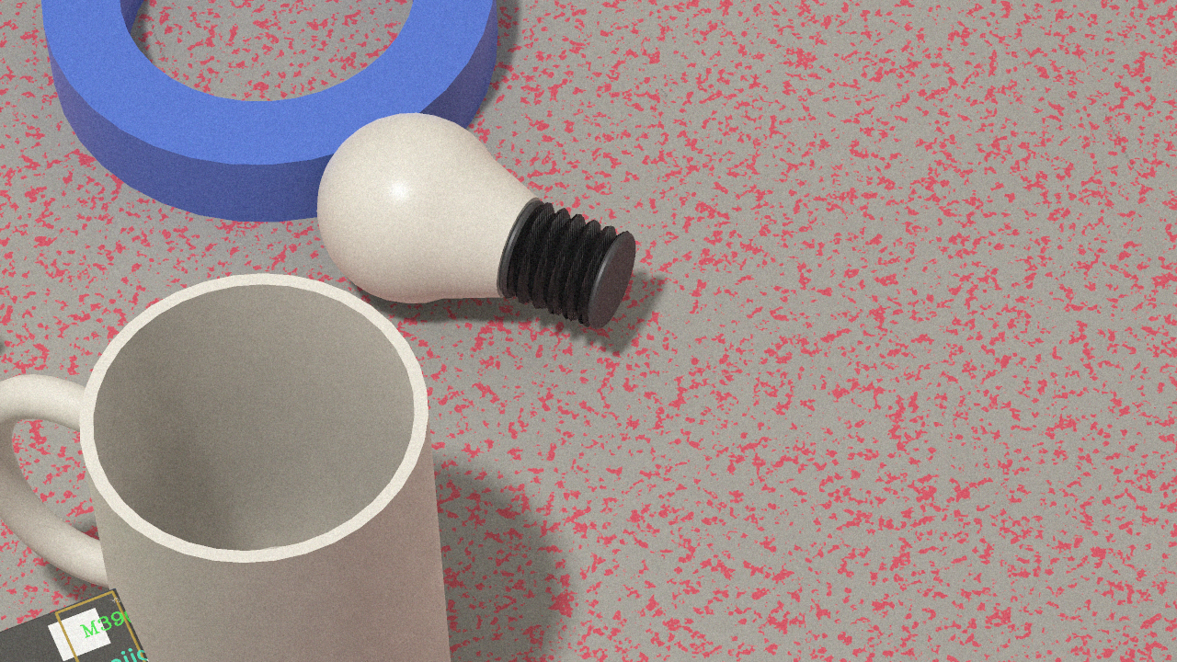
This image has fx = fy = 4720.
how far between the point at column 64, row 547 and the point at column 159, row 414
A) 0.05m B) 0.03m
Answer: A
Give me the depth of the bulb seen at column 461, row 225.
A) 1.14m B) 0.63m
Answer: A
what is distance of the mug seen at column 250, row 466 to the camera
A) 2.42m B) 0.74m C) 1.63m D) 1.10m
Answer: D
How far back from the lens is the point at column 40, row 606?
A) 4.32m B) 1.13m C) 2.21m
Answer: B
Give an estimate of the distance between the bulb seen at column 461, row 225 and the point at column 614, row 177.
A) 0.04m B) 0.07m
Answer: B
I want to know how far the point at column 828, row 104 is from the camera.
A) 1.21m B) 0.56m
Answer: A
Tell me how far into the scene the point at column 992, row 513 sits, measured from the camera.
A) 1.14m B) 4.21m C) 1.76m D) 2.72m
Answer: A
